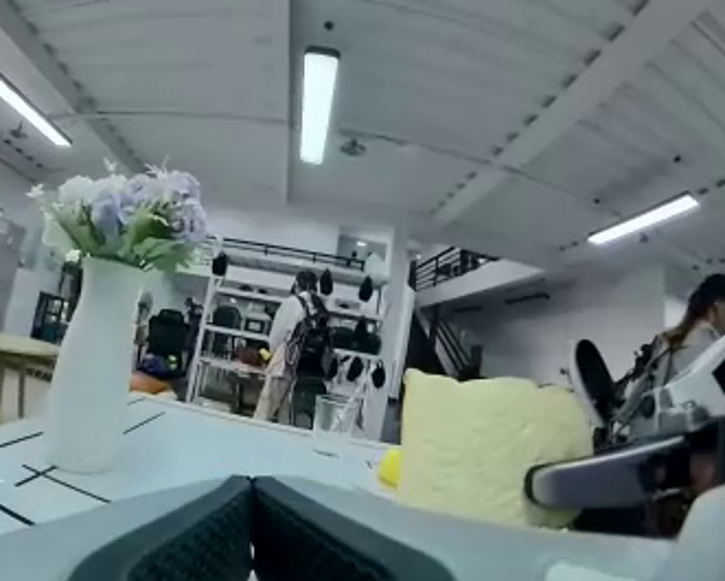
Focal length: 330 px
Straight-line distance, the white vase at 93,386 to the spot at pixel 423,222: 446 centimetres.
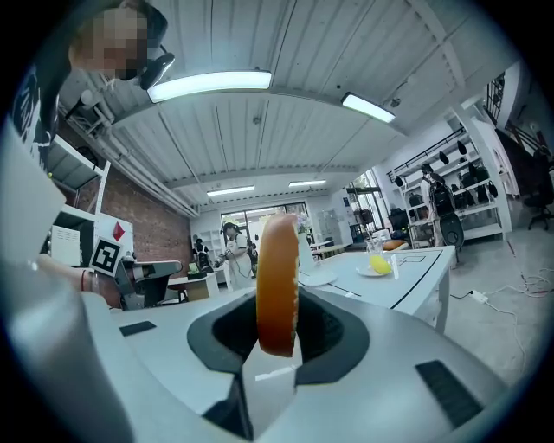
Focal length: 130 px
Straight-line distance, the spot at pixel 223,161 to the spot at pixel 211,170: 41 centimetres.
